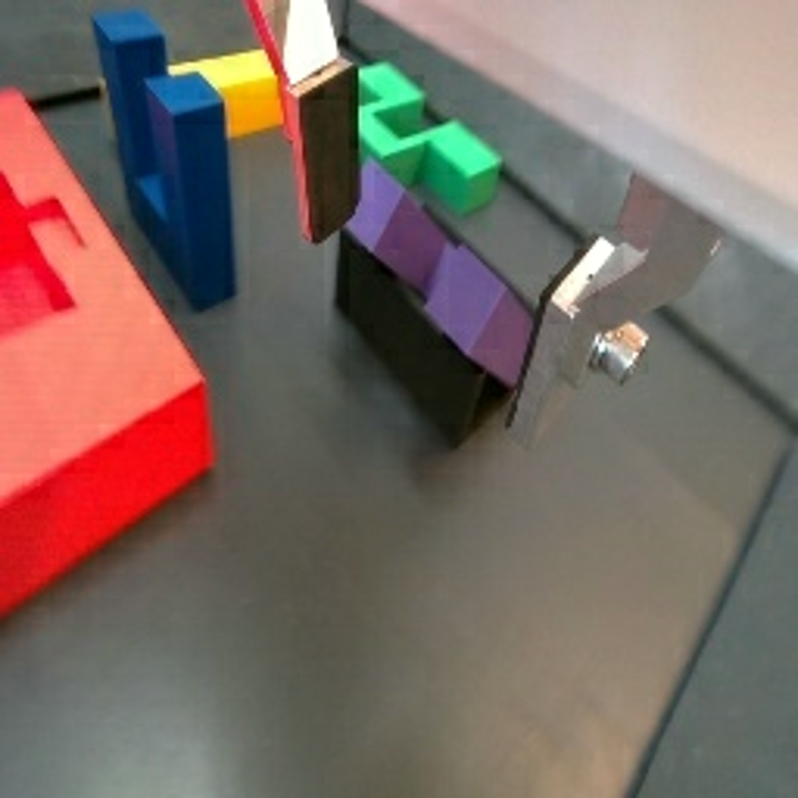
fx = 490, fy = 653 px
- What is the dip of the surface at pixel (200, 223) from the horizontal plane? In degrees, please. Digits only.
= 90
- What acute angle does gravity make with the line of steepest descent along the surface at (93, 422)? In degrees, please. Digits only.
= 89
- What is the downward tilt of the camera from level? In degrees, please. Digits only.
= 46
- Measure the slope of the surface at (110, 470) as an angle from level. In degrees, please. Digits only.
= 90
